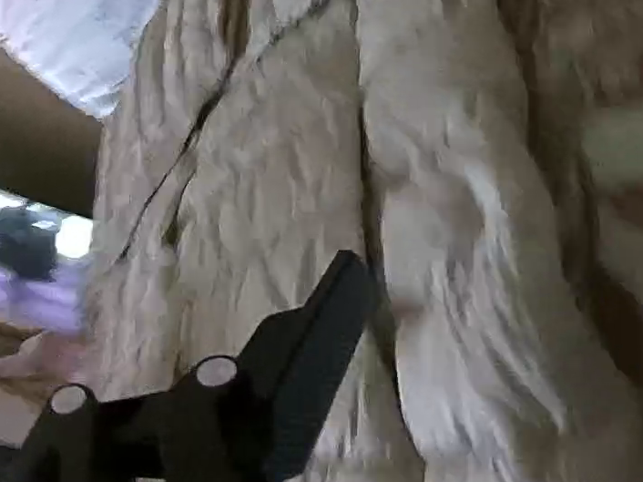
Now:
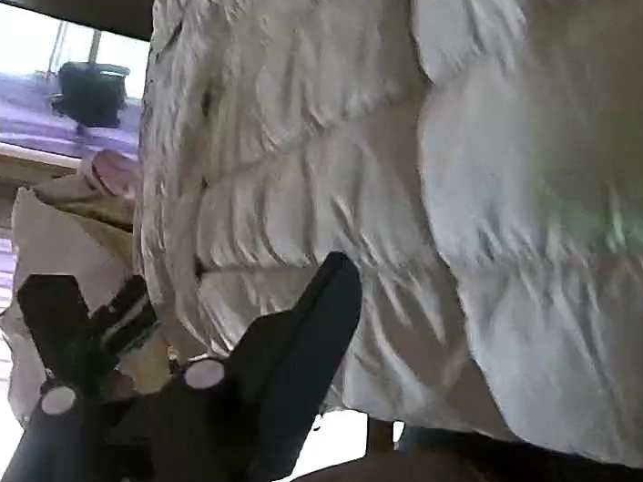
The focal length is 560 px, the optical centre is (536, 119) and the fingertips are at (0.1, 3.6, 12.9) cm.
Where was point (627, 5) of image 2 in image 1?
[602, 441]
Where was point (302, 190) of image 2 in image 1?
out of view
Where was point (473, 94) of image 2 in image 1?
out of view
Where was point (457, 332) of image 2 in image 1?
out of view
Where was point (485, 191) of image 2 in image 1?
out of view
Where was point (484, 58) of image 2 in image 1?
[481, 466]
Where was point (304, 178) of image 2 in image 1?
out of view
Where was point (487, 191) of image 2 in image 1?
out of view
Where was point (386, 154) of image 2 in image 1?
out of view
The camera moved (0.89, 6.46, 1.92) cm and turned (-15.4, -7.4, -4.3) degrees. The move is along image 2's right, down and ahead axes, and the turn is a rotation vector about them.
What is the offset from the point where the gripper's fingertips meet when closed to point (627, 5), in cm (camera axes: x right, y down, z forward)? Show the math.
In image 1: (602, 441)
Lens distortion: too large to triangulate
Depth ≈ 10.9 cm
Right of the camera = (x − centre x) × depth ÷ focal length = (627 − 536) × 10.9 ÷ 560 = 1.8 cm
Down from the camera = (y − centre y) × depth ÷ focal length = (5 − 119) × 10.9 ÷ 560 = -2.2 cm
From the fingertips = (right, down, depth) − fingertips = (1.8, -2.2, 10.9) − (0.1, 3.6, 12.9) = (1.7, -5.8, -2.0) cm
Would closing now pinch that exact spot? no
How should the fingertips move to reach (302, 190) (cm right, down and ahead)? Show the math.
In image 1: out of view, so can't triangulate
Depth ≈ 18.0 cm
Right of the camera ≈ -8.1 cm
Down from the camera ≈ 2.5 cm
From the fingertips = (right, down, depth) − fingertips = (-8.1, 2.5, 18.0) − (0.1, 3.6, 12.9) = (-8.2, -1.1, 5.1) cm
Would closing now pinch that exact spot? no
